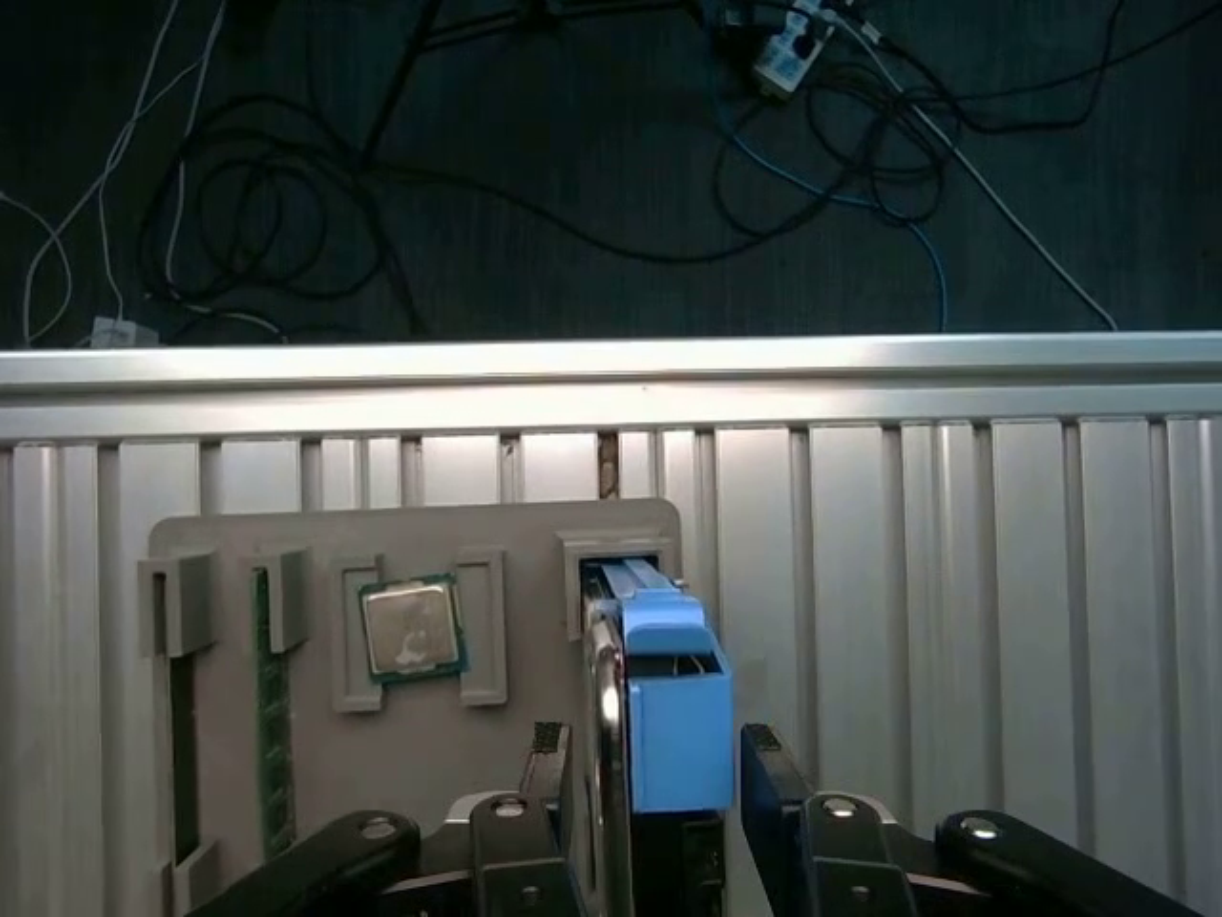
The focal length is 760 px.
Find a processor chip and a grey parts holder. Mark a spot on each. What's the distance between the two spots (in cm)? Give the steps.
Processor chip: at (413, 639), depth ~ 28.3 cm
Grey parts holder: at (409, 746), depth ~ 29.2 cm
Difference across the image ~ 4.4 cm
Depth difference = 29.2 - 28.3 = 0.9 cm
Total distance = sqrt(difference across the image**2 + depth difference**2) = sqrt(4.4**2 + 0.9**2) = 4.5 cm
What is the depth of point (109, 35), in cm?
115.6
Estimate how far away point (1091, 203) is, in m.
1.239
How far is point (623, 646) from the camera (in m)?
0.153
